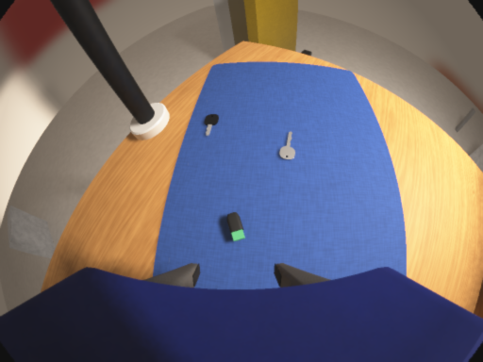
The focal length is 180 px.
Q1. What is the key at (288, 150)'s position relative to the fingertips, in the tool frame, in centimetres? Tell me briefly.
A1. About 7.9 cm right, 10.2 cm up and 16.4 cm forward.

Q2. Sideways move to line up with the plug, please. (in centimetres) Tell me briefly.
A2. I'd say 0.2 cm left.

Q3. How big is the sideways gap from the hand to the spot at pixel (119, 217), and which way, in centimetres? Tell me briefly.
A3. It comes to 20.5 cm left.

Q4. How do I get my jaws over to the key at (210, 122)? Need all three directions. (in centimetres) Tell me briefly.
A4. 4.7 cm left, 16.1 cm up and 20.9 cm forward to get there.

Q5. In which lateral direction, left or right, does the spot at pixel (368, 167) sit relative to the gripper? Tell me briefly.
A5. Hmm, right.

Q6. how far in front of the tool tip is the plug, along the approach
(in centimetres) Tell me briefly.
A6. 11.6 cm or so.

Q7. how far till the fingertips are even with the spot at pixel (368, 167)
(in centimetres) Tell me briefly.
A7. I'd say 13.7 cm.

